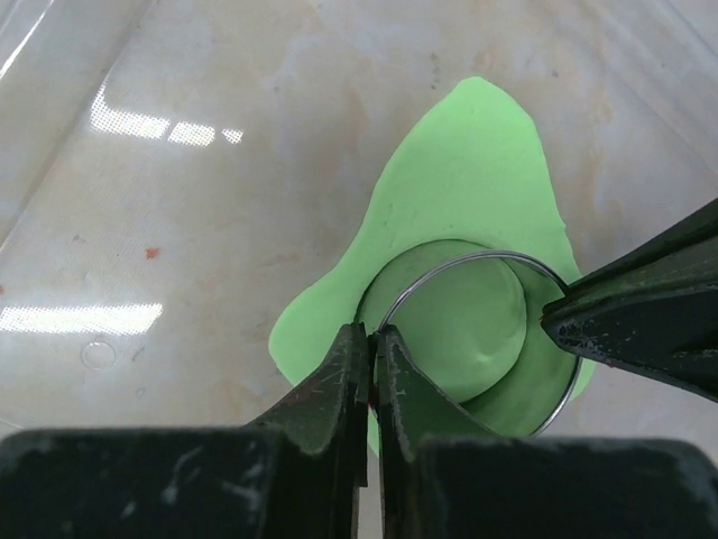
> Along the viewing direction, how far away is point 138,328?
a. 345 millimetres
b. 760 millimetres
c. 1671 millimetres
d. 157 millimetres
d
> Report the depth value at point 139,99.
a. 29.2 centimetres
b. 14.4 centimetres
b
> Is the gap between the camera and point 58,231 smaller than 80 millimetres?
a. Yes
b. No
b
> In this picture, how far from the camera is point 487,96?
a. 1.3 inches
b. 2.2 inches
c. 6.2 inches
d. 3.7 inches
c
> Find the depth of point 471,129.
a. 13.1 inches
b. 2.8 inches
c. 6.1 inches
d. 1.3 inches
c
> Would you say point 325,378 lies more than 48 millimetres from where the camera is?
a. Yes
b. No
a
